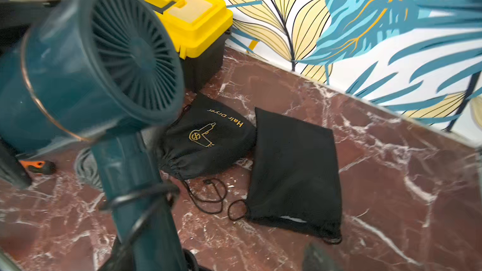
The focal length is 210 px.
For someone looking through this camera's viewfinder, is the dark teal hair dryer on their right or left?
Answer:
Left
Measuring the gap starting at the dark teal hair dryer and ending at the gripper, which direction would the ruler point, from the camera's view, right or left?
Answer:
Right
